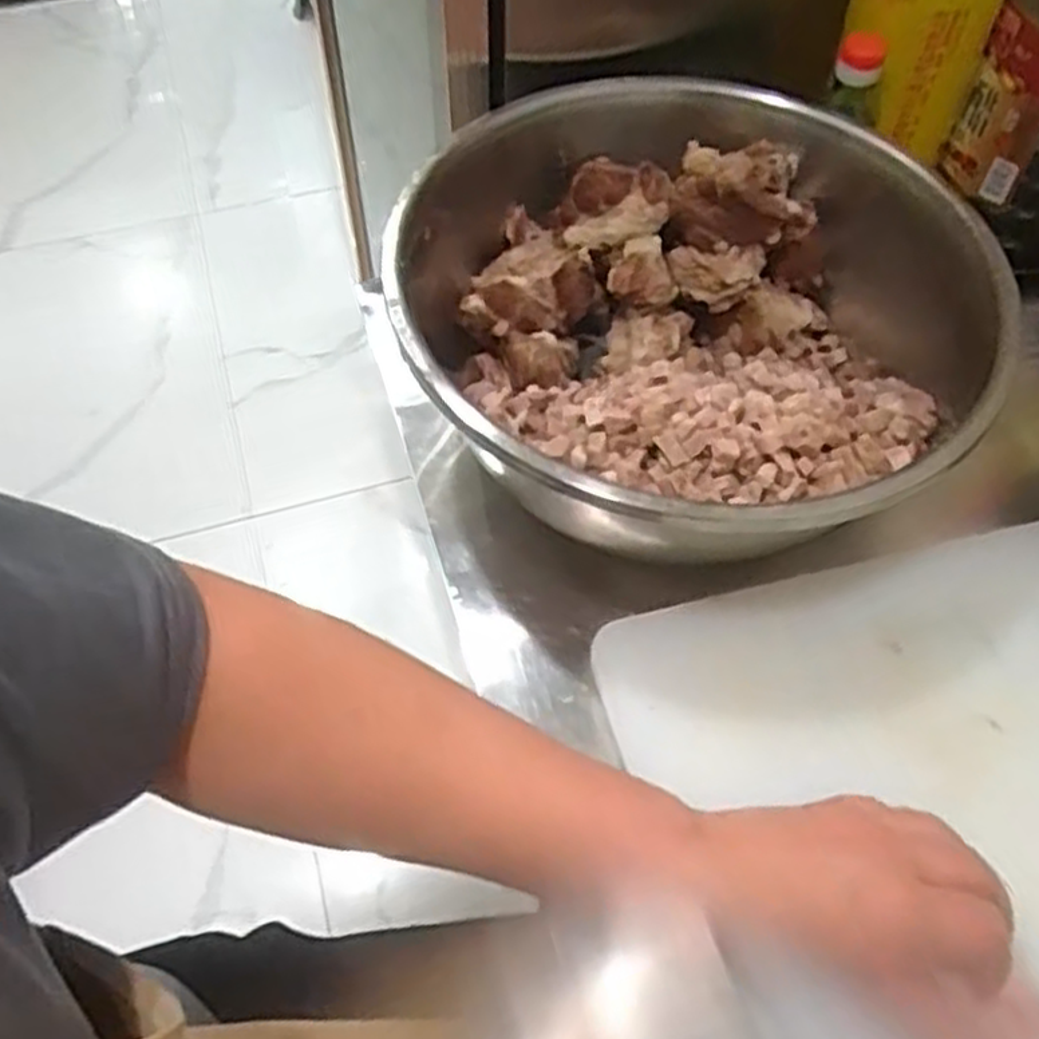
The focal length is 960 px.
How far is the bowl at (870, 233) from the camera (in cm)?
59.5
